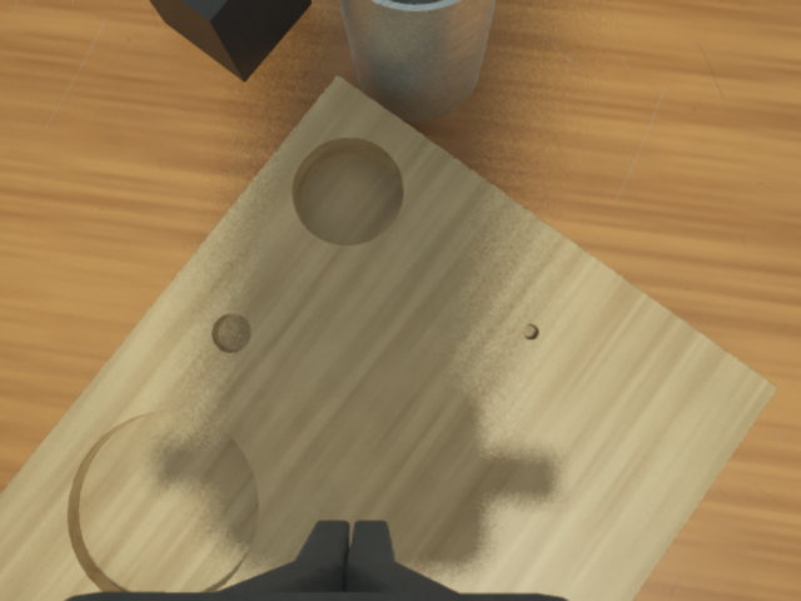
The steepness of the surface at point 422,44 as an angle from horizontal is 90 deg.
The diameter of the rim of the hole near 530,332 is 5 mm.
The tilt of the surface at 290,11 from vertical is 0 deg.
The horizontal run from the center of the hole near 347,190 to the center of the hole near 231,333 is 53 mm.
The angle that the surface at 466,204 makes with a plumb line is 90 deg.
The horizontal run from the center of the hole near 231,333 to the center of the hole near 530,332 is 86 mm.
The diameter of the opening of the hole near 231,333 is 11 mm.
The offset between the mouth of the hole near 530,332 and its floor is 5 mm.
